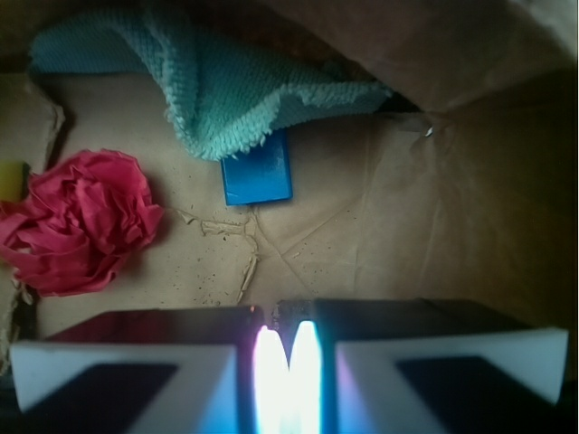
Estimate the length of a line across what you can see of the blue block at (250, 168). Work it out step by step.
True size ≈ 3.0 cm
Edges: (222, 172), (289, 164)
Apparent size = √((289 - 222)² + (172 - 164)²) = 67 px
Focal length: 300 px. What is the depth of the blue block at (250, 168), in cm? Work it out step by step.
Depth = focal length × true size / apparent size = 300 × 3.0 / 67 = 13.4 cm
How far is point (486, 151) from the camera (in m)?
0.08
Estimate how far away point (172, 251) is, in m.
0.15
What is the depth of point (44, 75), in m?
0.14
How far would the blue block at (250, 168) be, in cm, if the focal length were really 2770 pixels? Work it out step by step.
Depth = focal length × true size / apparent size = 2770 × 3.0 / 67 = 124.0 cm
